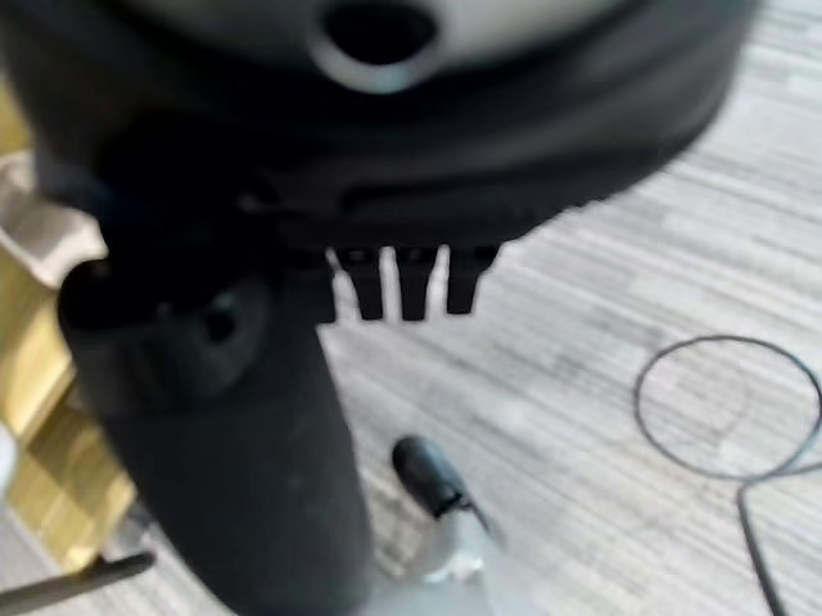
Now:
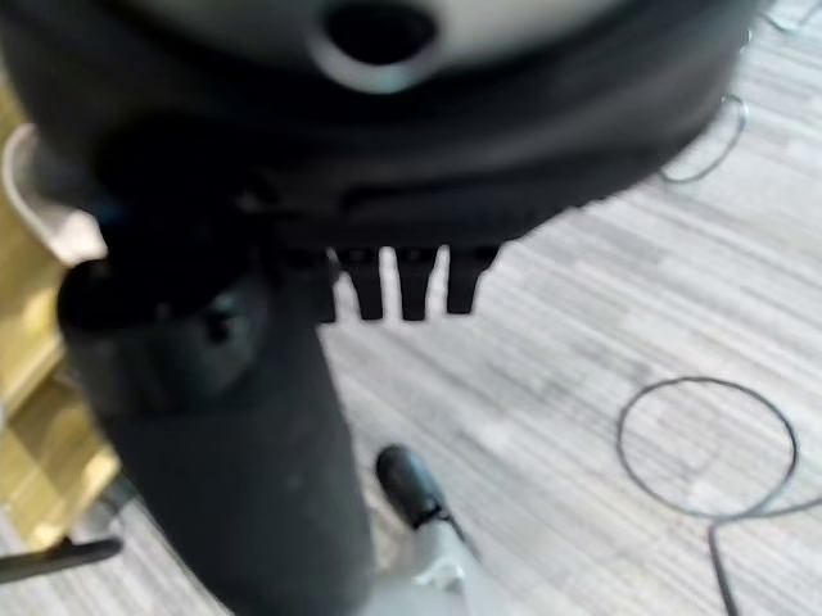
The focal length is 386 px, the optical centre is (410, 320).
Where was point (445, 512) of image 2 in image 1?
[465, 499]
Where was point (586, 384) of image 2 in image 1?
[598, 355]
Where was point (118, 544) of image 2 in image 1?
[151, 557]
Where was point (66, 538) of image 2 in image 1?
[99, 557]
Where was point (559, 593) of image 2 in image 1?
[589, 568]
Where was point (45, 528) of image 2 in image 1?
[78, 549]
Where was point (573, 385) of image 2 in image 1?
[585, 357]
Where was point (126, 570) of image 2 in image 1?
[161, 581]
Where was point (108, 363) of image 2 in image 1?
on the gripper
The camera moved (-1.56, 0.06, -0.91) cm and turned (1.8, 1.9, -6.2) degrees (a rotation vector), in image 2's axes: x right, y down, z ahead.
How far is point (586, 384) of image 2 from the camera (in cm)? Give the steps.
Same point in image 1: (598, 355)
Lens distortion: small
With the camera's turn undone = (598, 355) rotated by (-1.8, -1.9, 6.2) degrees = (578, 386)
Disparity in x = 578 - 586 = -8 px, too small to triangulate
Depth by eye ≈ 54.2 cm
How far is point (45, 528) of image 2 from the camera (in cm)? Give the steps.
Same point in image 1: (78, 549)
Lens distortion: small
With the camera's turn undone = (78, 549) rotated by (-1.8, -1.9, 6.2) degrees = (24, 533)
Disparity in x = 24 - 45 = -21 px
Pixels from centre = 24 - 410 = -386 px
Depth = (focal length * move right - pixels from centre * move ahead) / disparity = (386 * (-1.56) - (-386) * (-0.91)) / (-21) = (-602.16 - 351.26) / (-21) = -953.42 / (-21) = 45.4 cm
